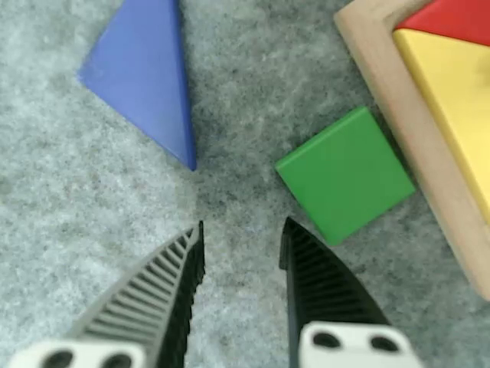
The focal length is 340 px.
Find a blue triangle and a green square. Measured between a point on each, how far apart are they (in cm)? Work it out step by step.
Blue triangle: at (145, 76), depth ≈ 11.1 cm
Green square: at (344, 175), depth ≈ 11.9 cm
Offset in the image plane ≈ 7.3 cm
Depth offset = 11.9 - 11.1 = 0.8 cm
Total distance = √(offset in the image plane² + depth offset²) = √(7.3² + 0.8²) = 7.3 cm
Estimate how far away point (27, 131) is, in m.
0.124
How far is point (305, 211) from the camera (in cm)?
12.2
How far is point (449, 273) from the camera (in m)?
0.141
